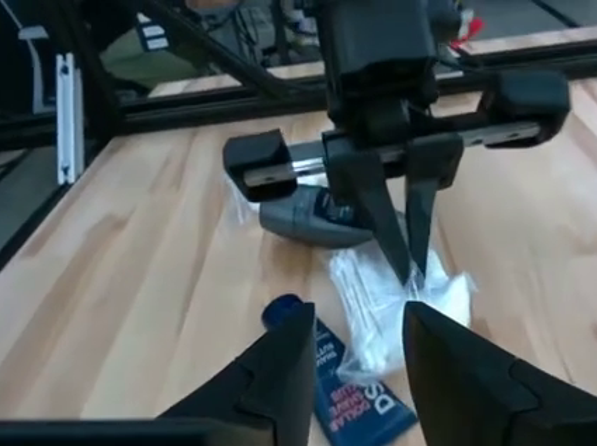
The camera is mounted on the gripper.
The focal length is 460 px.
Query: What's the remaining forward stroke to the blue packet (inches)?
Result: 3.7
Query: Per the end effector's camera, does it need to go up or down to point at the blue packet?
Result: down
